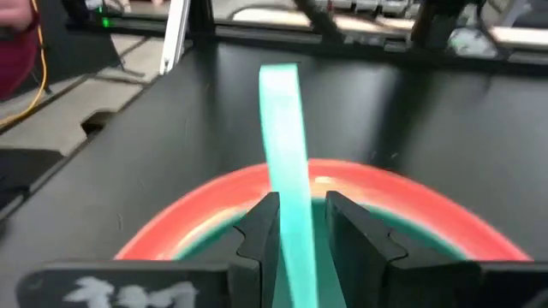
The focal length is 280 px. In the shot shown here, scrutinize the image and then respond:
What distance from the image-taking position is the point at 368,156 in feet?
0.857

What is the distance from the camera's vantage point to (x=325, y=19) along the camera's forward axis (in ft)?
1.307

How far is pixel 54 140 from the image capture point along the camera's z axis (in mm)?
1563

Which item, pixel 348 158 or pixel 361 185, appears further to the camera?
pixel 348 158

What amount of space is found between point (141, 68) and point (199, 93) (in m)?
2.168

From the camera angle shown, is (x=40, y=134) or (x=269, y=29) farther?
(x=40, y=134)

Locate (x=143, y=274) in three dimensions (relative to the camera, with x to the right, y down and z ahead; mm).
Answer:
(-17, 15, 35)

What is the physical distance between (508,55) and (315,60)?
0.847 ft

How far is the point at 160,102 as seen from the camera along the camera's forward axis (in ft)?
1.080

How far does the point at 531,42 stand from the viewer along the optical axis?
404 millimetres

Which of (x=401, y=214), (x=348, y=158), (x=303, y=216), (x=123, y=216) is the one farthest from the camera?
(x=348, y=158)

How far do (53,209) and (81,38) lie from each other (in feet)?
7.446

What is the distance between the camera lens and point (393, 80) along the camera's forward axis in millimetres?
358

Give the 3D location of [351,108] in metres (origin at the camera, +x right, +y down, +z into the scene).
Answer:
(0.087, -0.054, 0.316)

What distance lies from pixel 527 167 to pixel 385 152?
0.408 ft

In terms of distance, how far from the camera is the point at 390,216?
192 millimetres

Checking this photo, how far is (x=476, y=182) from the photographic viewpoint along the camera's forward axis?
0.773 ft

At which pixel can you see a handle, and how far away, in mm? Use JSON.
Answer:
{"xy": [295, 249], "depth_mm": 103}
